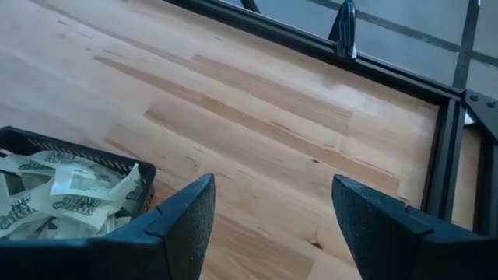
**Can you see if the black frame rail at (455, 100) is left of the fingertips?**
No.

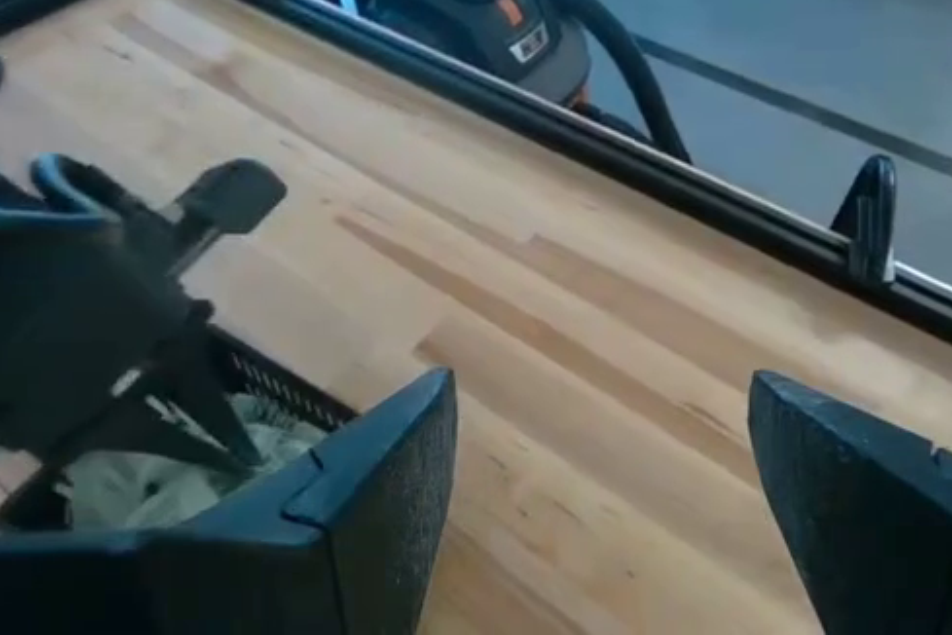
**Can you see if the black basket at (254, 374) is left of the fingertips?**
Yes.

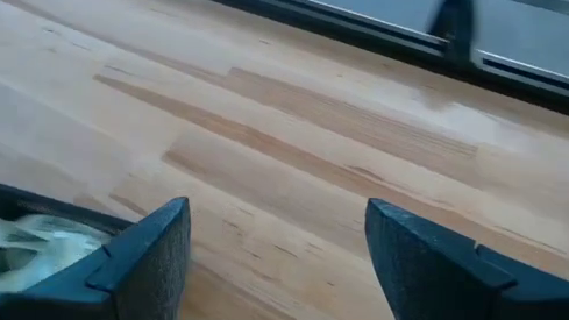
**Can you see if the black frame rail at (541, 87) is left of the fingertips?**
No.

